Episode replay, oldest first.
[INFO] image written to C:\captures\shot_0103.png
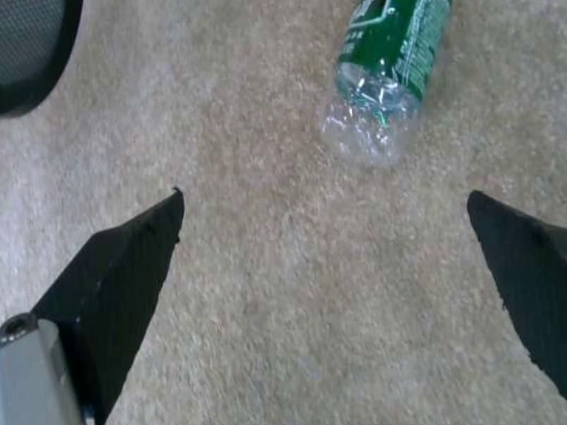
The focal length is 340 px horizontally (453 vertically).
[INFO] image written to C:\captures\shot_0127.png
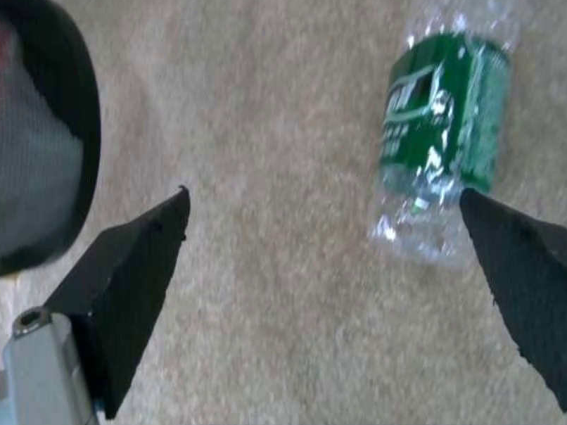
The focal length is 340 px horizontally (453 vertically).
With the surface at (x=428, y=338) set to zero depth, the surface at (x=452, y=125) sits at -4.1 centimetres.
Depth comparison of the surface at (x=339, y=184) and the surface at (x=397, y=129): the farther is the surface at (x=339, y=184).
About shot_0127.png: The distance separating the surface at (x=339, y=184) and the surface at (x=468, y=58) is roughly 11.4 centimetres.
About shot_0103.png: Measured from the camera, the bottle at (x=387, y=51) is 19.3 centimetres away.
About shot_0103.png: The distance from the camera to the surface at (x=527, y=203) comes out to 19.2 centimetres.
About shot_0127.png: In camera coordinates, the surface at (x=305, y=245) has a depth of 26.5 centimetres.
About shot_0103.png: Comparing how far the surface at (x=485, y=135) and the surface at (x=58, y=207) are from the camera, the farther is the surface at (x=58, y=207).
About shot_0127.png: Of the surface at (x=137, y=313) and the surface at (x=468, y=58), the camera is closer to the surface at (x=137, y=313).
